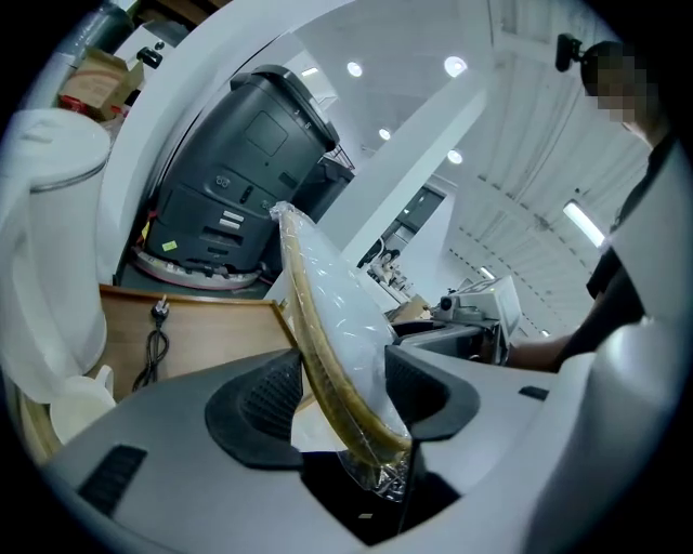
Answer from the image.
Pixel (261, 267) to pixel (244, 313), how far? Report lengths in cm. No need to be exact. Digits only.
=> 81
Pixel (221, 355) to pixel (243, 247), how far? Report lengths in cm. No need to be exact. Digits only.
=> 65
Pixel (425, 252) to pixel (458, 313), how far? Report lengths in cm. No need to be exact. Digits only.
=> 601
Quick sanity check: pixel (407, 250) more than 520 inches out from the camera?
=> no
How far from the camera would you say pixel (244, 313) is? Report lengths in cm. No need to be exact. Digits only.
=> 36
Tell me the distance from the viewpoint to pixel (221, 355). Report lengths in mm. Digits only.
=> 247
